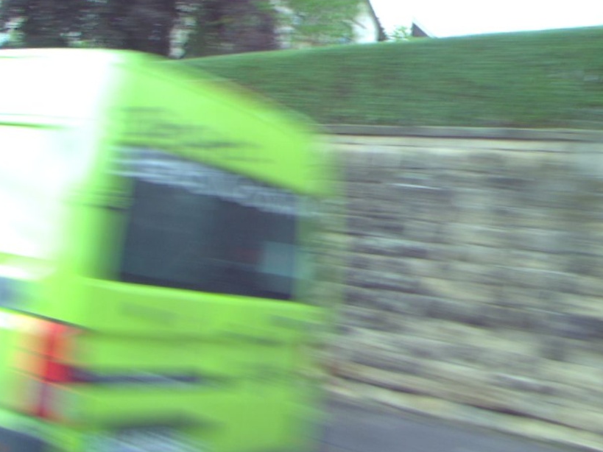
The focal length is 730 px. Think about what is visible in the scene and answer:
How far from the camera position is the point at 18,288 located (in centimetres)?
353

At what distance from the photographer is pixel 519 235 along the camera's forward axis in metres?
7.27

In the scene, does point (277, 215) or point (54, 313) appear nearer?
point (54, 313)

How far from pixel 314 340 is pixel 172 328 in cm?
112

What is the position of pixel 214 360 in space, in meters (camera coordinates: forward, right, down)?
(3.95, -0.45, 0.69)

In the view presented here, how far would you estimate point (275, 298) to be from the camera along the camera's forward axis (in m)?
4.27

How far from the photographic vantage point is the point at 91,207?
3453mm

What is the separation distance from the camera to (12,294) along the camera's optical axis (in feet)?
11.7

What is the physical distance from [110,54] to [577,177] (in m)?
4.95

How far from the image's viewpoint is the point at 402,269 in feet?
26.4

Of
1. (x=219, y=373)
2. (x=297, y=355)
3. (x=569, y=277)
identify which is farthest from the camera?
(x=569, y=277)

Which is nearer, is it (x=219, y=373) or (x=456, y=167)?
(x=219, y=373)

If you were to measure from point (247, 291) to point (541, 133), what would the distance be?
4435mm

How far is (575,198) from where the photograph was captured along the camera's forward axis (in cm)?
694

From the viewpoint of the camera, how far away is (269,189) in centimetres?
431

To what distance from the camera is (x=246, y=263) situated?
4097mm

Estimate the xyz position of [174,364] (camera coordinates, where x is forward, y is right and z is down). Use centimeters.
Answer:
(378, -63, 68)

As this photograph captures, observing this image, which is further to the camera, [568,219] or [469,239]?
[469,239]

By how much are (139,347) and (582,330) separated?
4.54m

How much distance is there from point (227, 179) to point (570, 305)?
4.16 meters

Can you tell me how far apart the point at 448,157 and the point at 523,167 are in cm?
91

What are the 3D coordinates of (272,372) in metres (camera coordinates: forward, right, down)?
(4.28, -0.17, 0.82)

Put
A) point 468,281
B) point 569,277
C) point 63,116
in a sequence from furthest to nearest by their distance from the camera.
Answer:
1. point 468,281
2. point 569,277
3. point 63,116
